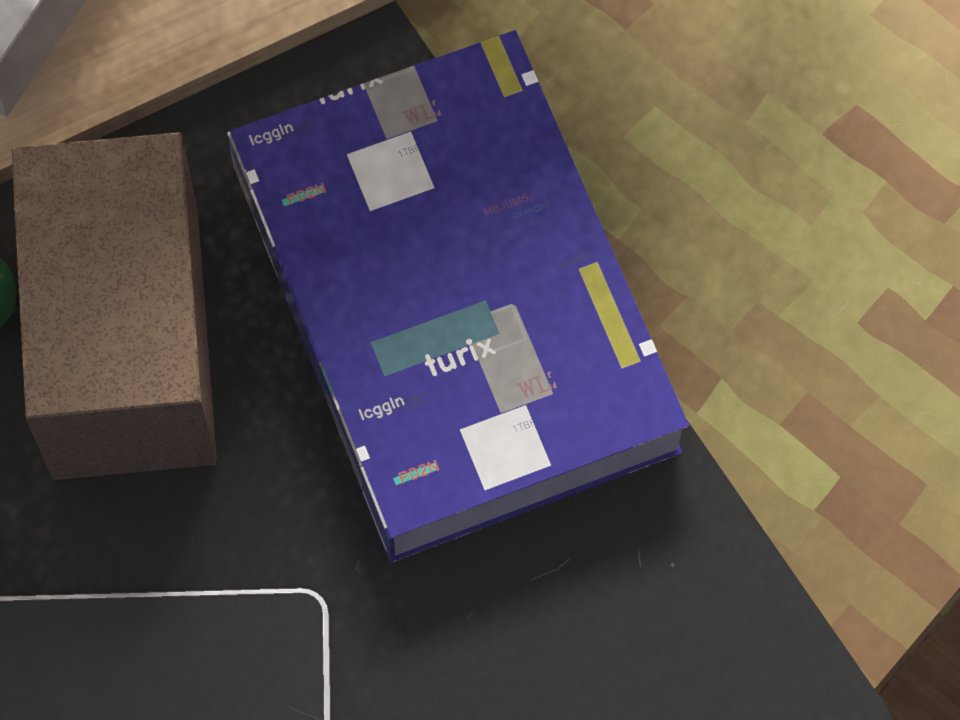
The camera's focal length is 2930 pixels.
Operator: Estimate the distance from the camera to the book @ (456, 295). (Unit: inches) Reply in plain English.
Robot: 45.0 in or so.
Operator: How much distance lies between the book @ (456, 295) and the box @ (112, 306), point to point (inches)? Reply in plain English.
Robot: The distance is about 5.4 in.
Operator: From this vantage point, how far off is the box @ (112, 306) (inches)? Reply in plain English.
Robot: Estimated at 43.1 in.
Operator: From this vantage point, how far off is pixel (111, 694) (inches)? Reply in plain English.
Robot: Its depth is about 44.0 in.
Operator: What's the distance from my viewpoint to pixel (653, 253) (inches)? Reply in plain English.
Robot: Its depth is about 46.8 in.
